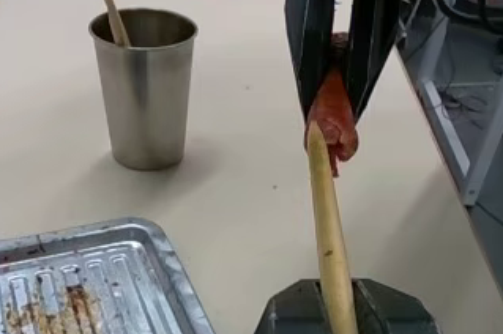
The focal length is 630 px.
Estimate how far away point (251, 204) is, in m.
0.388
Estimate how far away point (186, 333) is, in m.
0.288
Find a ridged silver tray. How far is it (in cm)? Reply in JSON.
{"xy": [93, 304], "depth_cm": 29.8}
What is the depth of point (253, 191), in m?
0.400
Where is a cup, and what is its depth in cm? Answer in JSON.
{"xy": [145, 74], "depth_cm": 36.0}
